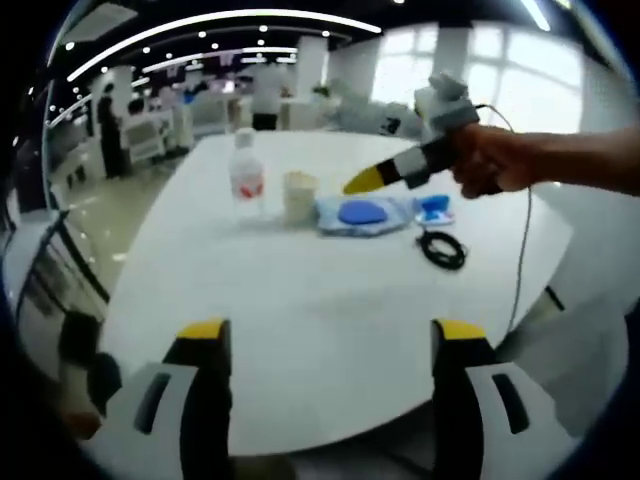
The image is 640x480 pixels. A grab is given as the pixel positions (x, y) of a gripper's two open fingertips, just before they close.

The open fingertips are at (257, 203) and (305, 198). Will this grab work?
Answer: No

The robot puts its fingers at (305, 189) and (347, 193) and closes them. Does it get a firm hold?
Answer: No

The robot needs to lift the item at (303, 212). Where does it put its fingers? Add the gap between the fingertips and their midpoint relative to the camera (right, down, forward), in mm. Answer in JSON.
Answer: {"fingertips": [[277, 192], [321, 194]], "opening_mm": 82, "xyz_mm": [-53, -76, 385]}

